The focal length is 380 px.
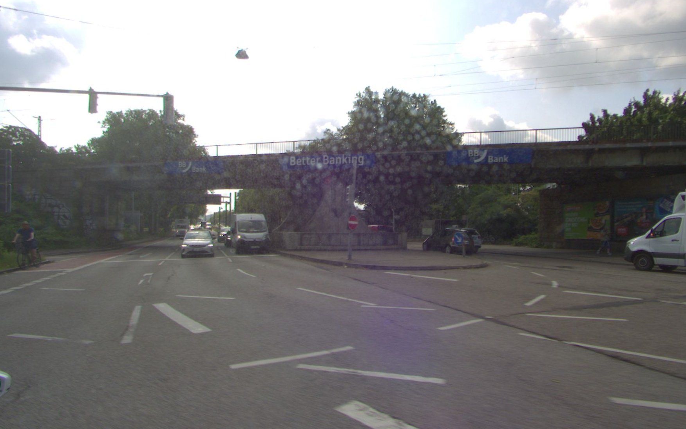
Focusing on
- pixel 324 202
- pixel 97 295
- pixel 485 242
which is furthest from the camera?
pixel 485 242

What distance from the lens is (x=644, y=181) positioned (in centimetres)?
2345

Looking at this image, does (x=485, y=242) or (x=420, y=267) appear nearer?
(x=420, y=267)

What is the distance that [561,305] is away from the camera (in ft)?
24.2

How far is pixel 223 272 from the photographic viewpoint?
13.8m

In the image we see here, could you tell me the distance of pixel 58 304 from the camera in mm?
7867

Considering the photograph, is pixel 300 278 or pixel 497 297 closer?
pixel 497 297

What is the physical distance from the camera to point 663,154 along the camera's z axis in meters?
22.4

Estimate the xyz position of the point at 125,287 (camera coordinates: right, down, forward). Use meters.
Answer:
(-5.76, 1.86, 10.25)

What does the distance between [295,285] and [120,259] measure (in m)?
12.6

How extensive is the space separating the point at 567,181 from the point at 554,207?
202 cm

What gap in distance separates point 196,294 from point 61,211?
31.3 meters

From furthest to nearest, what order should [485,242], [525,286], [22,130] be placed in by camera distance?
[22,130] > [485,242] > [525,286]

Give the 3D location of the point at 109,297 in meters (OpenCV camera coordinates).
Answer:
(-5.27, 1.80, 8.75)

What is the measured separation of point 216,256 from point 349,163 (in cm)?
1039

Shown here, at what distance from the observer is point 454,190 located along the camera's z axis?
210 feet

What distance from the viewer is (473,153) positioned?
24.0m

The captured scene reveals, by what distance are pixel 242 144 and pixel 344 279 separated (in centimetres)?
1959

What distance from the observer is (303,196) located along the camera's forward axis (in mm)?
31376

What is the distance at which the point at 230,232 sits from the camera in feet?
78.4

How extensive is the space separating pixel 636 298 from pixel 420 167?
1852 cm

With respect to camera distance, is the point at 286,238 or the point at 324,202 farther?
the point at 324,202

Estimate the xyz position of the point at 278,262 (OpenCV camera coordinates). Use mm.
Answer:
(-2947, 2138, 17734)
